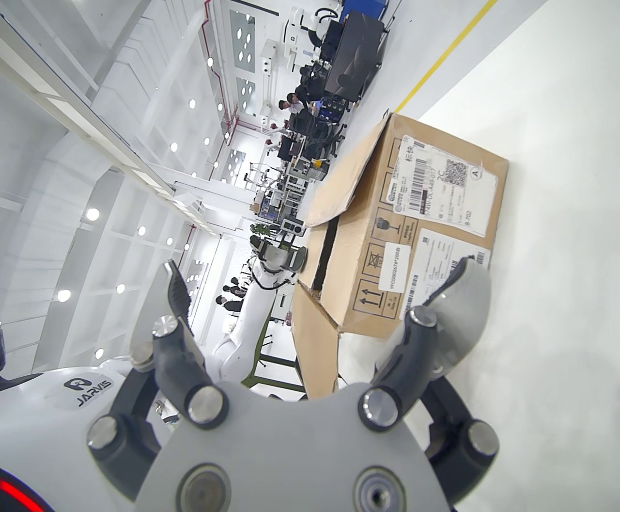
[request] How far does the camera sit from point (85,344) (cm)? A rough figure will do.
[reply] approximately 445cm
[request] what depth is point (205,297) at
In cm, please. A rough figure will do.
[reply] approximately 695cm
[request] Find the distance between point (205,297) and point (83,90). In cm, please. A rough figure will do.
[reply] approximately 545cm
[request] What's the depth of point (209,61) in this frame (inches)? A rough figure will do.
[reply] approximately 238in
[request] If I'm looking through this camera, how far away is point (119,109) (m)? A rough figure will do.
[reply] approximately 4.20m
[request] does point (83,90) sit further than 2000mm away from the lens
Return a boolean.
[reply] true
